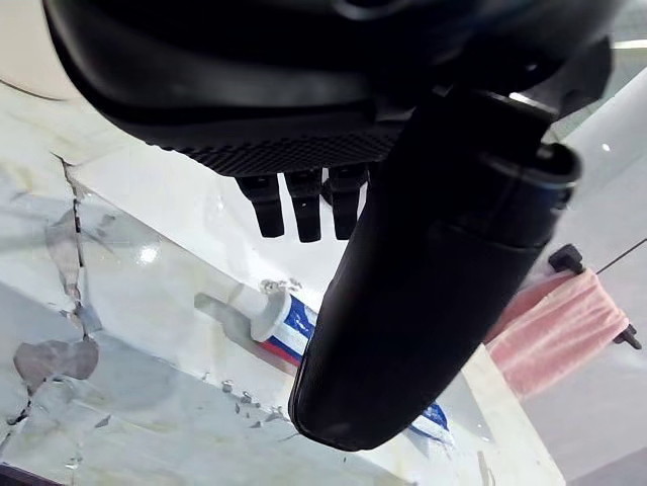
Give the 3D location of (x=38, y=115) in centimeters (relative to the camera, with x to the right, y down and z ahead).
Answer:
(-21.1, -9.8, 21.3)

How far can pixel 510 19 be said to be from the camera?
0.137 ft

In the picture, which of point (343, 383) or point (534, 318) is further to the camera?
point (534, 318)

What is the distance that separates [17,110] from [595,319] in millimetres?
1083

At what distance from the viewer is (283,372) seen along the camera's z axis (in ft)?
0.726

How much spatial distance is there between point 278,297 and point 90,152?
0.180m

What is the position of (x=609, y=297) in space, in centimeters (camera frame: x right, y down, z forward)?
(69.3, 10.8, 78.0)

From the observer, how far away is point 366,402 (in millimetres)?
69

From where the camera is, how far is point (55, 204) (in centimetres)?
18.0

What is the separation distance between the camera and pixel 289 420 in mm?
192

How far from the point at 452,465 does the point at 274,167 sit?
0.354m

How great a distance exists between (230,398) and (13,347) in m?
0.112

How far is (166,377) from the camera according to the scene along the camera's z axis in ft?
0.544

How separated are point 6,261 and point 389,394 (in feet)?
0.615

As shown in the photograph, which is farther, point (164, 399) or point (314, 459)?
point (314, 459)

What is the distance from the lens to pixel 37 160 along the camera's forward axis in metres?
0.191

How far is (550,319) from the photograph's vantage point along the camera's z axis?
0.770 meters

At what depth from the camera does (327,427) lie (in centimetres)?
7.8

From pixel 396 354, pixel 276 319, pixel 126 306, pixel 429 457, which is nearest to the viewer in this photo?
pixel 396 354

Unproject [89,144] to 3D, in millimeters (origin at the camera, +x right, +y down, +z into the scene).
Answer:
(-191, -85, 235)

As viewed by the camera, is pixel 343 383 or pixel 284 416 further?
pixel 284 416

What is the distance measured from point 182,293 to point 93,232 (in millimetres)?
62

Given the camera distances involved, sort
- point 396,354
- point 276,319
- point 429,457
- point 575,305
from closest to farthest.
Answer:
point 396,354, point 276,319, point 429,457, point 575,305
